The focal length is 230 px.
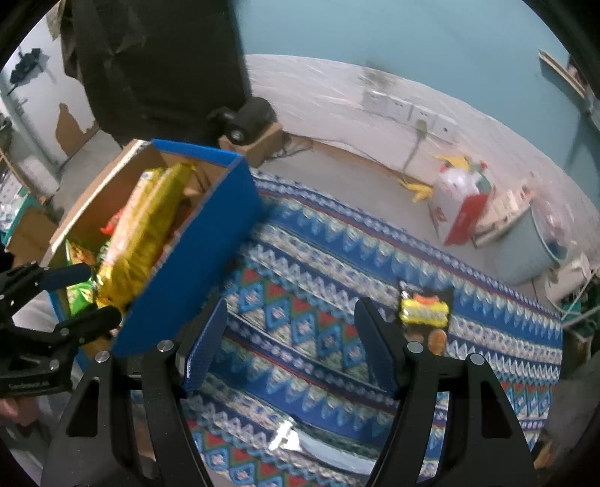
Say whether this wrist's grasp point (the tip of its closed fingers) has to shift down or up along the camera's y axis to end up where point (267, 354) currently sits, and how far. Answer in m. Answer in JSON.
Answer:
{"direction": "down", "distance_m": 0.095}

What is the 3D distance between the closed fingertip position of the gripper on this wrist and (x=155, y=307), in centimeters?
15.2

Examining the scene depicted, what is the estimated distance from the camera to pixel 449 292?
0.787 feet

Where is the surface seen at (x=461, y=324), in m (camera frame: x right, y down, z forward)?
(0.238, 0.114, 0.243)

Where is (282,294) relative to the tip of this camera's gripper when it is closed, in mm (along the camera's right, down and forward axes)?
(-10, 27, 151)

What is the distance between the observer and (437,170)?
70.5 centimetres

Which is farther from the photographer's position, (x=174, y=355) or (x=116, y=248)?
(x=116, y=248)

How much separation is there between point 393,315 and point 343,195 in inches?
24.75

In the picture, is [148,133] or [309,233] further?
[148,133]

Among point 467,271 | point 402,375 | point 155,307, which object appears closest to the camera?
point 402,375

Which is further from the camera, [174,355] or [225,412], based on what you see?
[225,412]

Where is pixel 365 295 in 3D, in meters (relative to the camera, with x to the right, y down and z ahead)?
(0.096, 0.068, 0.280)

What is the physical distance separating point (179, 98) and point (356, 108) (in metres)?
0.622

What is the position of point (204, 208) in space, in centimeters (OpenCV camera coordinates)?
(-8.6, -3.4, 21.8)

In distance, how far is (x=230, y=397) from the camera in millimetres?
220

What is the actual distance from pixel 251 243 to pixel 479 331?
35.8cm

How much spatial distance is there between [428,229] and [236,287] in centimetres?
73.1

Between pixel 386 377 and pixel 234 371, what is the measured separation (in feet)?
0.725

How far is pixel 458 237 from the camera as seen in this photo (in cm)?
63.2

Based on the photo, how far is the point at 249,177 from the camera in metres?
0.273

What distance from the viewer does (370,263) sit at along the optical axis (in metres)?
0.294

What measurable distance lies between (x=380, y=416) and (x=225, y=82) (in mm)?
1051

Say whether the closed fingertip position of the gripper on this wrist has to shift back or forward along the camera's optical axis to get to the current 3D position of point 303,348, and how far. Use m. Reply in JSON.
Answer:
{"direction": "forward", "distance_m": 0.125}

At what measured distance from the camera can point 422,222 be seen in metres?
0.745

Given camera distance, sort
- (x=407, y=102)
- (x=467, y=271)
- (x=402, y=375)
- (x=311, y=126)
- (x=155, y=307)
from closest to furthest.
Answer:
(x=402, y=375) < (x=155, y=307) < (x=467, y=271) < (x=407, y=102) < (x=311, y=126)

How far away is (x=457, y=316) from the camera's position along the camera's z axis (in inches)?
9.78

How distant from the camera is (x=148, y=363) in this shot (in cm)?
6.1
